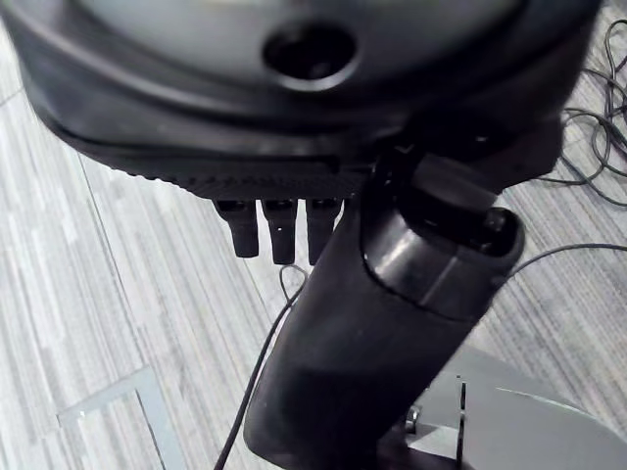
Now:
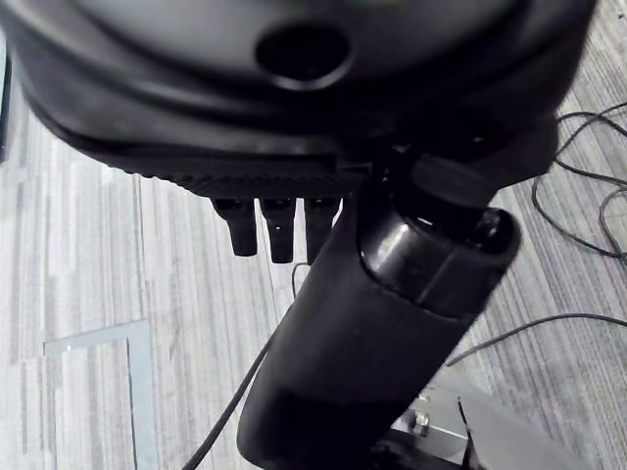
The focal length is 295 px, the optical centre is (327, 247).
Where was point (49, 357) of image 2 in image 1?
[66, 428]
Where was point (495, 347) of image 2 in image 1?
hidden
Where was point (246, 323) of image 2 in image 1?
[247, 343]
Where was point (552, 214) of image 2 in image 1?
hidden
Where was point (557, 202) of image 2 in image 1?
hidden
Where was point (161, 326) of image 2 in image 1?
[165, 368]
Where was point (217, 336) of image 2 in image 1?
[223, 362]
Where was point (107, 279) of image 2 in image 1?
[99, 336]
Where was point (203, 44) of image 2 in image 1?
moved
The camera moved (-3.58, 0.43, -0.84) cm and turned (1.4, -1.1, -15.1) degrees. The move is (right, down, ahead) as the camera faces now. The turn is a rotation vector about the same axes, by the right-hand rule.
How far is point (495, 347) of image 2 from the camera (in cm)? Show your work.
Same point in image 1: hidden, so can't triangulate
Depth ≈ 56.7 cm
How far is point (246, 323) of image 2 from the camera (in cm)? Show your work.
Same point in image 1: (247, 343)
Lens distortion: small
Corrected for the turn = (247, 343) rotated by (-1.4, 1.1, 15.1) degrees = (229, 327)
Parallax in x = 229 - 246 = -17 px
Pixels from centre = 229 - 327 = -98 px
Depth = (focal length × move right - pixels from centre × move ahead) / parallax = (295 × (-3.58) - (-98) × (-0.84)) / (-17) = (-1056.1 - 82.32) / (-17) = -1138.42 / (-17) = 67.0 cm
